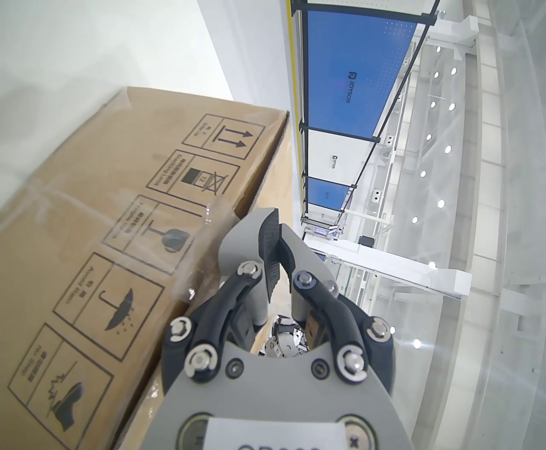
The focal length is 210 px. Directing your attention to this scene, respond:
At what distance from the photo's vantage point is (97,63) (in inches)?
6.01

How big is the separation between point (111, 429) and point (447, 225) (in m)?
10.11

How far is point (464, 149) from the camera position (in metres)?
7.59

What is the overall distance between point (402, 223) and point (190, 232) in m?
10.07

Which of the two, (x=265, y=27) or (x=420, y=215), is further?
(x=420, y=215)

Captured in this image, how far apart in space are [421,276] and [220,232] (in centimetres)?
906.5

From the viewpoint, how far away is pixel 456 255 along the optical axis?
7.30 m

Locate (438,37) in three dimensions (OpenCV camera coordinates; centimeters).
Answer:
(645.8, -762.3, 735.9)

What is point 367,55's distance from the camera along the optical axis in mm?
1867

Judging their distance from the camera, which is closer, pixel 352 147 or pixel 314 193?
pixel 352 147

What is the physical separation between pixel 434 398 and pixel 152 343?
32.038 ft

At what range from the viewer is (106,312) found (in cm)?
8.8

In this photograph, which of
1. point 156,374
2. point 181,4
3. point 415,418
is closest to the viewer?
point 156,374

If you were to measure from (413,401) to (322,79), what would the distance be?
10.06 m

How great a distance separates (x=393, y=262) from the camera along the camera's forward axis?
24.695 feet

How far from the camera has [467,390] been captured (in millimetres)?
5598

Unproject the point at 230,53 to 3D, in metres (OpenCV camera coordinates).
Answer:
(-0.284, -0.999, 1.144)

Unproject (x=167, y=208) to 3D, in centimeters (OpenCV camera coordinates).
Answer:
(-6.2, -0.9, 11.2)

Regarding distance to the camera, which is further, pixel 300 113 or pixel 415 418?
pixel 415 418

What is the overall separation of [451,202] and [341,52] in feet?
27.67

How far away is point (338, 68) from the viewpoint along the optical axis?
6.833 feet

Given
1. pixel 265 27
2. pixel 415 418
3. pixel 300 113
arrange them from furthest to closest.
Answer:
pixel 415 418, pixel 300 113, pixel 265 27

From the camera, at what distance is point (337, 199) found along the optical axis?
15.920 ft
